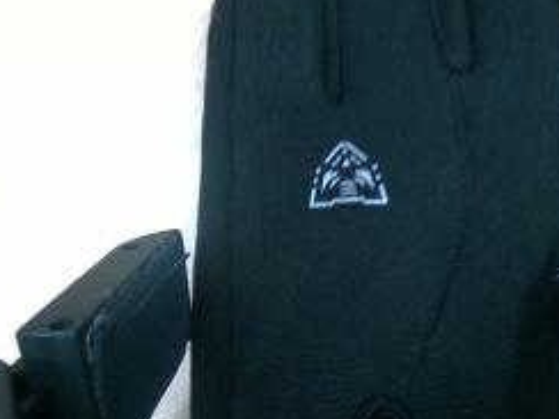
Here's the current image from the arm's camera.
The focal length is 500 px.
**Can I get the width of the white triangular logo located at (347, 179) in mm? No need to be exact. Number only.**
15

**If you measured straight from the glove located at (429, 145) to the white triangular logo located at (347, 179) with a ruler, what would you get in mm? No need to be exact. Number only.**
22

